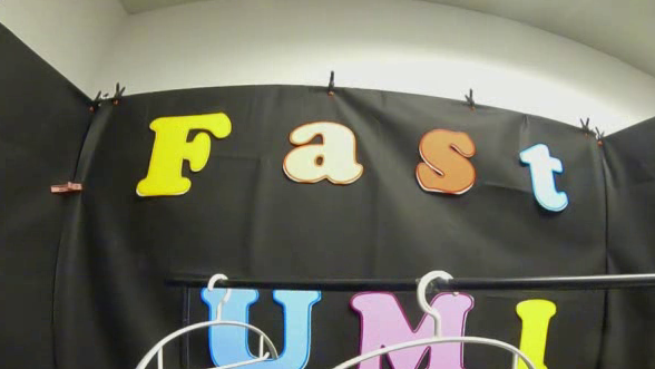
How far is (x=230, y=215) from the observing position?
100.8 cm

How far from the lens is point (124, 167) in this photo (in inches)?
41.17

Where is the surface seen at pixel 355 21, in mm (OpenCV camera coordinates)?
(133, -924, 1589)

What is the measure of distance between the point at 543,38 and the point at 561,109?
2.068 ft

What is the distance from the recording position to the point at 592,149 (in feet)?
3.982

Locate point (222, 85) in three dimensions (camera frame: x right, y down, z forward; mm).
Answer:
(-378, -435, 1246)

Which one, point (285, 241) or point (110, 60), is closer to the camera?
point (285, 241)

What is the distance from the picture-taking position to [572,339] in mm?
898

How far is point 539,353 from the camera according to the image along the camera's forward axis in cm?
88.7

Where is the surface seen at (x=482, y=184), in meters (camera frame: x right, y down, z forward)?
(0.509, -0.022, 1.106)

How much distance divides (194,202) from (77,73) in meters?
1.096

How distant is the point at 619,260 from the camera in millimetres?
968

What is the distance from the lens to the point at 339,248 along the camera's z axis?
0.990 meters

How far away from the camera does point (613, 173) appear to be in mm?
1129

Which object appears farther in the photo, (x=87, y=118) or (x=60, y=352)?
(x=87, y=118)

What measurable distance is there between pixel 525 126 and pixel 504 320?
2.734ft

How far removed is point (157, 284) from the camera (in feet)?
2.999

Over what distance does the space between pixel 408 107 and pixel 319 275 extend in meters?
0.726

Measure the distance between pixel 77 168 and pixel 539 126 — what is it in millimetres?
1709

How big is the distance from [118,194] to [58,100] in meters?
0.454

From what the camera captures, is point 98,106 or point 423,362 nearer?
point 423,362
